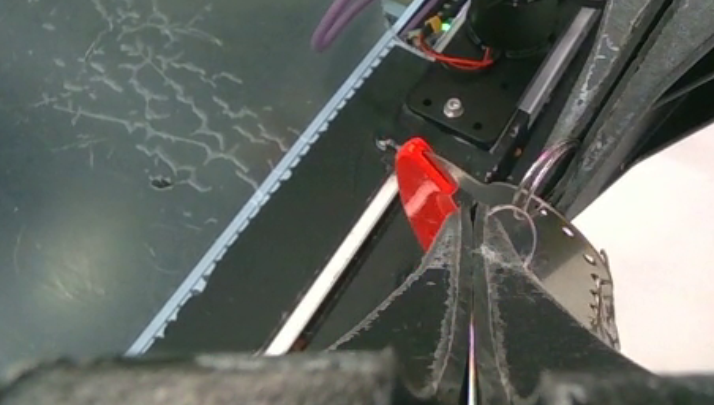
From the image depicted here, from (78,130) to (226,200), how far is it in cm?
12.3

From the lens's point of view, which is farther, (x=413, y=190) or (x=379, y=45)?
(x=379, y=45)

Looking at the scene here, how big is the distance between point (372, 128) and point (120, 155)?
0.169 metres

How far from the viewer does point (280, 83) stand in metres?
0.505

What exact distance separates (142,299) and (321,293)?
0.107 meters

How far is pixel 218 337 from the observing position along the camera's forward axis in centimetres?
42.5

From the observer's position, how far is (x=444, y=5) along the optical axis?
52.6 cm

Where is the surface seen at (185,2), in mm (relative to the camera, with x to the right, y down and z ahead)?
(-131, -156, 551)

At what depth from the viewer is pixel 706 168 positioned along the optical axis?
434 mm

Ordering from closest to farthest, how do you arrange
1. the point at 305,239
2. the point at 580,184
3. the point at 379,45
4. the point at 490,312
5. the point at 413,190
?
the point at 490,312, the point at 580,184, the point at 413,190, the point at 305,239, the point at 379,45

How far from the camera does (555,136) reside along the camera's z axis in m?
0.161

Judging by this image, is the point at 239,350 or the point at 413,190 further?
the point at 239,350

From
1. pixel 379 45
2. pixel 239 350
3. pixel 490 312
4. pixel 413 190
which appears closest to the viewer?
pixel 490 312

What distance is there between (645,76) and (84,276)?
0.392 metres

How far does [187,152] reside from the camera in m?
0.486

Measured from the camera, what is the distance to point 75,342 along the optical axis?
0.437 m

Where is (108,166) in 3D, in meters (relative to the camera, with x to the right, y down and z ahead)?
(-0.163, -0.025, 0.489)

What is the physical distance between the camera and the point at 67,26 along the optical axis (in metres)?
0.554

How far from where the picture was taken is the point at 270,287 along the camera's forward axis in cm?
43.5

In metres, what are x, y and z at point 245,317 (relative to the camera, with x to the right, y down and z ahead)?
(-0.064, 0.067, 0.429)

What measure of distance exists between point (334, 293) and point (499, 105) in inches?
6.70
